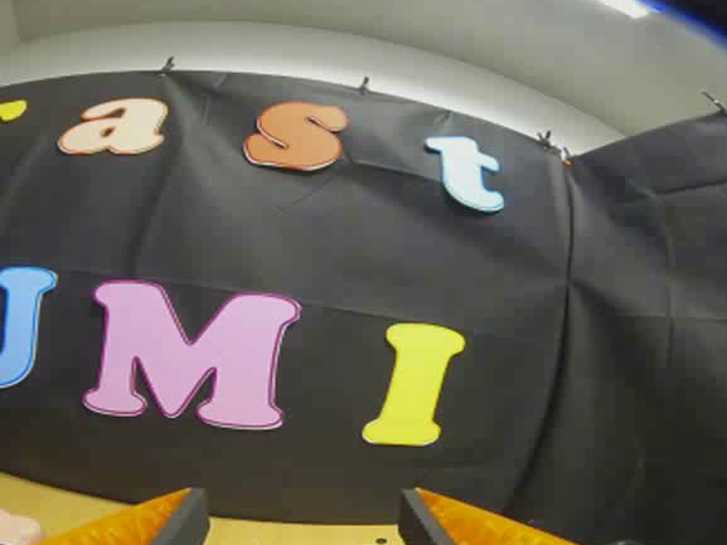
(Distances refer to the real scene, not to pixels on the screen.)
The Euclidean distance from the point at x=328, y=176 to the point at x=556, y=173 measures 61.1 centimetres.
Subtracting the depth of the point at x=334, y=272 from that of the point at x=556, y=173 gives 19.6 centimetres.
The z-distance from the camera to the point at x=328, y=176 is 69.7 centimetres.
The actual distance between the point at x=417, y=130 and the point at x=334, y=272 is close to 42.2 centimetres.
